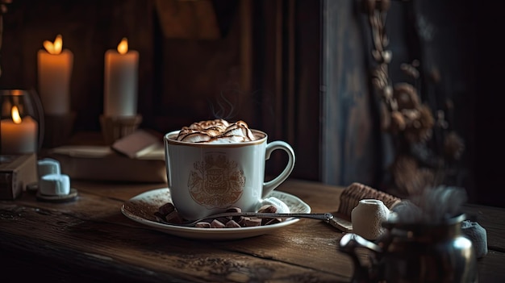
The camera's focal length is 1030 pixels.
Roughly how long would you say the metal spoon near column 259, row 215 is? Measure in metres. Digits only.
0.14

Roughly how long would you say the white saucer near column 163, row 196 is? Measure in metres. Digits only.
0.17

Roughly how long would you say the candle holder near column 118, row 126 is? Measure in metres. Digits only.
0.05

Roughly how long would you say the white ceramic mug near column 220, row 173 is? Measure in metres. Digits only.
0.11

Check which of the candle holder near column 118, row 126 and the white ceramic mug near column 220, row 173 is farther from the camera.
candle holder

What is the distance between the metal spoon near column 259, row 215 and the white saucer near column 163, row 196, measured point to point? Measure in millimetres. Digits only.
136

